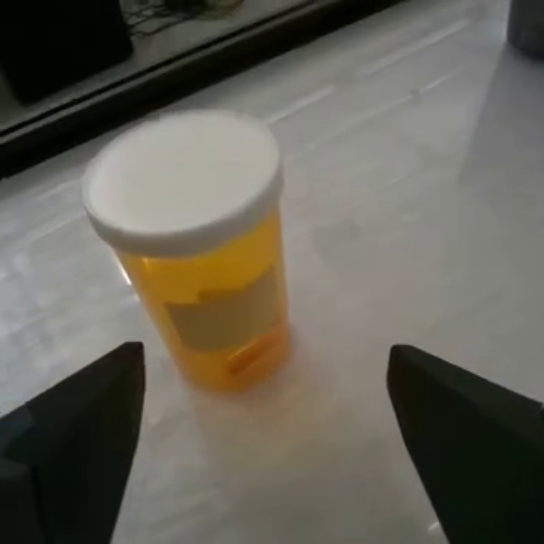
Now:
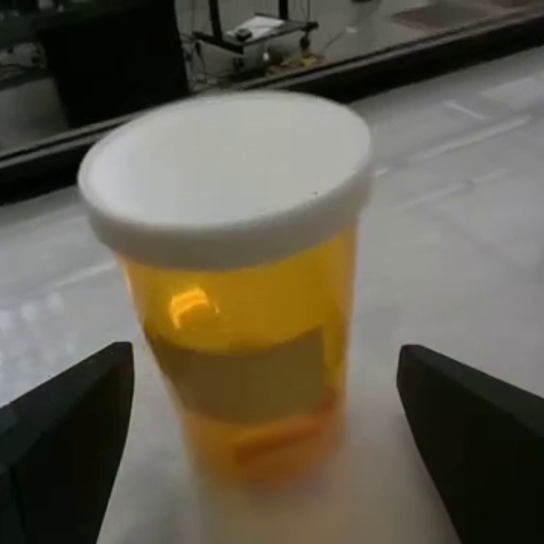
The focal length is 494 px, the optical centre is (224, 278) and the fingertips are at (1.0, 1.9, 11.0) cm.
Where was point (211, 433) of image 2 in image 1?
[205, 360]
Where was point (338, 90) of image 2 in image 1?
[283, 39]
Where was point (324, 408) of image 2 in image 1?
[276, 323]
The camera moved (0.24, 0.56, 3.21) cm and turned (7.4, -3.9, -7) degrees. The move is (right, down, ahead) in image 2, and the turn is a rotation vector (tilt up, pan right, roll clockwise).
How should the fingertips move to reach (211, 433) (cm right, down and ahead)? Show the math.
Same point in image 1: (205, 360)
Lens distortion: small
With the camera's turn undone = (205, 360) rotated by (-7.4, 3.9, 7) degrees = (224, 426)
Disparity in x = 224 − 211 = 13 px
Pixels from centre = 224 − 224 = 0 px
Depth = (focal length × move right − pixels from centre × move ahead) / disparity = (494 × 0.24 − 0 × 3.21) / 13 = (118.56 − 0) / 13 = 118.56 / 13 = 9.1 cm
Right of the camera = (x − centre x) × depth / focal length = (211 − 224) × 9.1 / 494 = -0.2 cm
Down from the camera = (y − centre y) × depth / focal length = (433 − 278) × 9.1 / 494 = 2.9 cm
Offset = (right, down, depth) − fingertips = (-0.2, 2.9, 9.1) − (1.0, 1.9, 11.0) = (-1.2, 1.0, -1.9) cm
Would closing now pinch that exact spot? yes
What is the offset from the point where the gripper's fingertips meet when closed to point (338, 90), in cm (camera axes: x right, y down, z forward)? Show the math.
Same point in image 1: (283, 39)
Lens distortion: small
With the camera's turn undone = (283, 39) rotated by (-7.4, 3.9, 7) degrees = (337, 121)
Disparity in y = 121 − 90 = 31 px
Pixels from centre = 121 − 278 = -157 px
Depth = (focal length × move down − pixels from centre × move ahead) / disparity = (494 × 0.56 − (-157) × 3.21) / 31 = (276.64 − (-503.97)) / 31 = 780.61 / 31 = 25.2 cm
Right of the camera = (x − centre x) × depth / focal length = (338 − 224) × 25.2 / 494 = 5.8 cm
Down from the camera = (y − centre y) × depth / focal length = (90 − 278) × 25.2 / 494 = -9.6 cm
Offset = (right, down, depth) − fingertips = (5.8, -9.6, 25.2) − (1.0, 1.9, 11.0) = (4.8, -11.5, 14.2) cm
Would closing now pinch that exact spot? no
